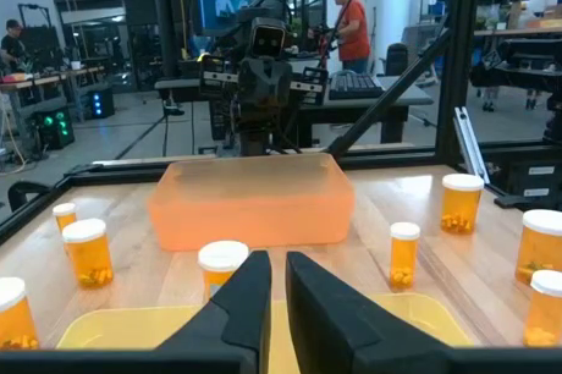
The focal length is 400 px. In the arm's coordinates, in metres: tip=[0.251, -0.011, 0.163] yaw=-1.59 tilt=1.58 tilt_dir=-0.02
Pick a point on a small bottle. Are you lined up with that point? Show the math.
Small bottle: pixel (555, 287)
Going straight down, the gripper lands: below the picture
Offset right in the picture ≈ 0.204 m
Offset up in the picture ≈ 0.145 m
Picture right, in the arm's axes = (cos(yaw), sin(yaw)) = (cos(-1.59), sin(-1.59)) = (-0.019, -1.000)
Picture up, in the arm's axes = (-sin(yaw), cos(yaw)) = (1.000, -0.019)
Move = offset right * picture right + offset up * picture up = 0.204 * (-0.019, -1.000) + 0.145 * (1.000, -0.019) = (0.141, -0.207) m
Goal = tip + move = (0.251, -0.011) + (0.141, -0.207) = (0.392, -0.218) m
Length of the move = sqrt(0.141^2 + (-0.207)^2) = 0.250 m
Lined up (within 0.02 m)? 0.250 >= 0.02, so no
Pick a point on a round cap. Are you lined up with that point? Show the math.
Round cap: pixel (224, 254)
Going straight down, the gripper lands: below the picture
Offset right in the picture ≈ -0.034 m
Offset up in the picture ≈ 0.211 m
Picture right, in the arm's axes = (cos(yaw), sin(yaw)) = (cos(-1.59), sin(-1.59)) = (-0.019, -1.000)
Picture up, in the arm's axes = (-sin(yaw), cos(yaw)) = (1.000, -0.019)
Move = offset right * picture right + offset up * picture up = -0.034 * (-0.019, -1.000) + 0.211 * (1.000, -0.019) = (0.212, 0.030) m
Goal = tip + move = (0.251, -0.011) + (0.212, 0.030) = (0.463, 0.019) m
Length of the move = sqrt(0.212^2 + 0.030^2) = 0.214 m
Lined up (within 0.02 m)? 0.214 >= 0.02, so no
